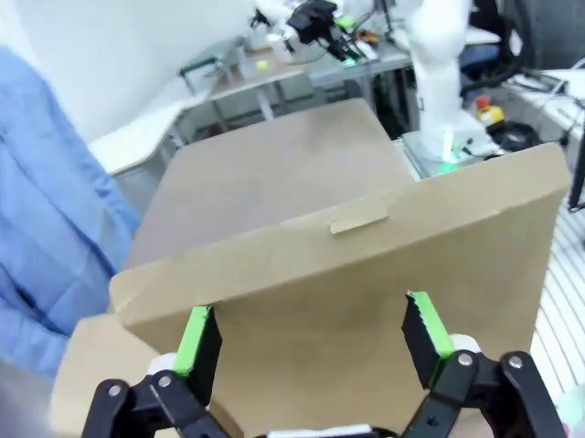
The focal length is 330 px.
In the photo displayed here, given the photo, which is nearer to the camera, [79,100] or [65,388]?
[65,388]

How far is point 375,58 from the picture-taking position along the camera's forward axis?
1.667 m

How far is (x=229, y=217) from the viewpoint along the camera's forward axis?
632 mm

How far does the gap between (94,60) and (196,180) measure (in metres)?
1.892

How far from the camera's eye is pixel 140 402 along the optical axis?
0.264 feet

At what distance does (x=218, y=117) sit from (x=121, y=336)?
8.144 feet

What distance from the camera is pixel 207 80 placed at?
2.006 metres

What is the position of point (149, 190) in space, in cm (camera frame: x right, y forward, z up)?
(-58.6, 127.1, 13.8)

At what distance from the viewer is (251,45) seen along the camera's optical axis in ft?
8.795

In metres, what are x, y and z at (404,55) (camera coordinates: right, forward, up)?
(0.631, 1.627, 0.950)

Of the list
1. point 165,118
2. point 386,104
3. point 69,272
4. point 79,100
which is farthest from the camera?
point 386,104

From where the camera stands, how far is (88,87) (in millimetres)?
1762

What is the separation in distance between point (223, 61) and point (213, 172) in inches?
56.83

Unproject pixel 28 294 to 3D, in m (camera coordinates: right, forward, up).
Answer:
(-0.438, 0.417, -0.117)

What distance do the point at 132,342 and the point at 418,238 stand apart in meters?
0.352

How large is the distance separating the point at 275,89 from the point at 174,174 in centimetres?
186.8

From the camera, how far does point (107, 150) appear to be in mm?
1294

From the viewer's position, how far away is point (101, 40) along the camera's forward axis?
1.946 m

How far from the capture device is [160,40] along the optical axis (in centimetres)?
282.3

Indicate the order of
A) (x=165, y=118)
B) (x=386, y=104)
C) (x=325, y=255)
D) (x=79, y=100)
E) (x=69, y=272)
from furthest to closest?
(x=386, y=104)
(x=79, y=100)
(x=165, y=118)
(x=69, y=272)
(x=325, y=255)

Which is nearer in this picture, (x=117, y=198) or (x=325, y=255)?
(x=325, y=255)

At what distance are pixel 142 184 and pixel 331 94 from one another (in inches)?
70.87
